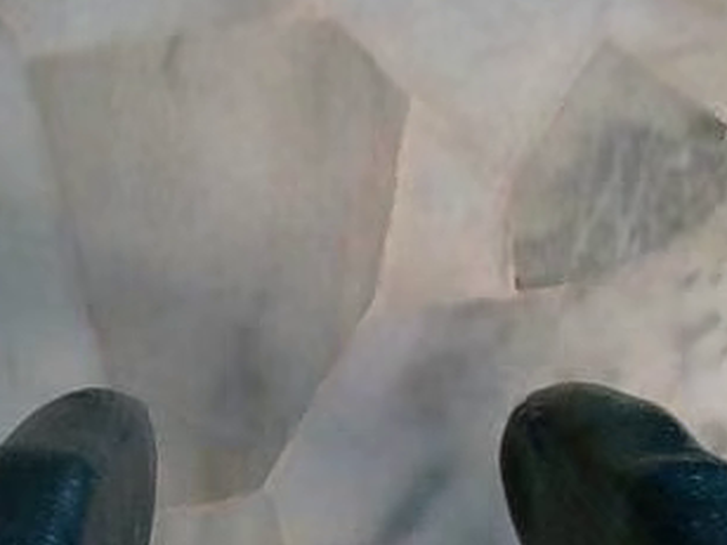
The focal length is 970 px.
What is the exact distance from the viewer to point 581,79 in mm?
717

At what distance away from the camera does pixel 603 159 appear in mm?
705

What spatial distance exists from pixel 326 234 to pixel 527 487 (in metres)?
0.583

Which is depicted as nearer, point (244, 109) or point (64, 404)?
point (64, 404)

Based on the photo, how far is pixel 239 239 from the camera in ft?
2.205

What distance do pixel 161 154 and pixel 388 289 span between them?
18.6 centimetres

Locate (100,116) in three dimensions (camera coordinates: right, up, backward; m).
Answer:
(-0.187, 0.110, -0.684)

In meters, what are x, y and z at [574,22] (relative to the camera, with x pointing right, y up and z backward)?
(0.150, 0.178, -0.728)

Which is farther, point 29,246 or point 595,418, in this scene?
point 29,246

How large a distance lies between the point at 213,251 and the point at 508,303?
0.207 metres

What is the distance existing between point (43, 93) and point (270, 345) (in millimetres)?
244

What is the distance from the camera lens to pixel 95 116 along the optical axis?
684 mm

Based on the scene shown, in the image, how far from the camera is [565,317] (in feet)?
2.224

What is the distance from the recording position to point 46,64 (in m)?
0.689

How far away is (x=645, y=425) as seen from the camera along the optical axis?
0.280 ft

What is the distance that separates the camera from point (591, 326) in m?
0.678

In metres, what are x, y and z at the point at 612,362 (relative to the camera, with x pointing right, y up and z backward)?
(0.169, -0.063, -0.674)

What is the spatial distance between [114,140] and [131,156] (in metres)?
0.017

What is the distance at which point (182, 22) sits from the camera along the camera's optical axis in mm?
703

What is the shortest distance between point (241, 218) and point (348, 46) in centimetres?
14.7

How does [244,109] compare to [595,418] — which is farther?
[244,109]
